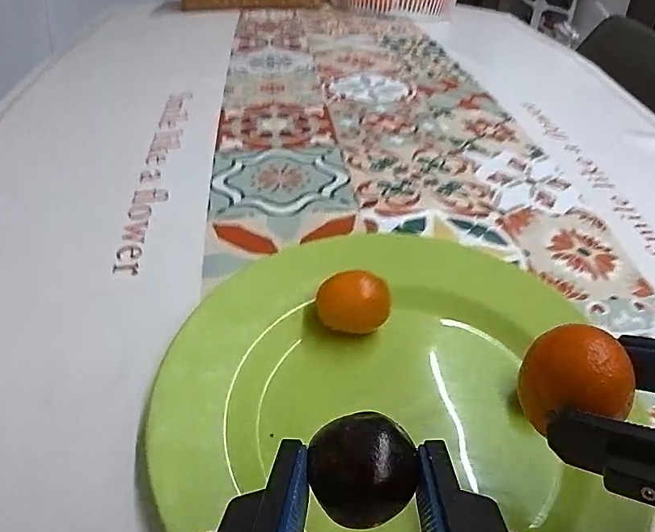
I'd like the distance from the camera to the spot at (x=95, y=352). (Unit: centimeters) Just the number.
22.9
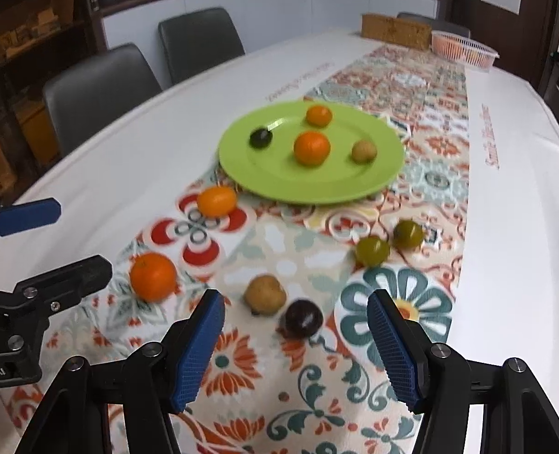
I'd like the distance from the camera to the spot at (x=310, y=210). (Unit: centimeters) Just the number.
27.4
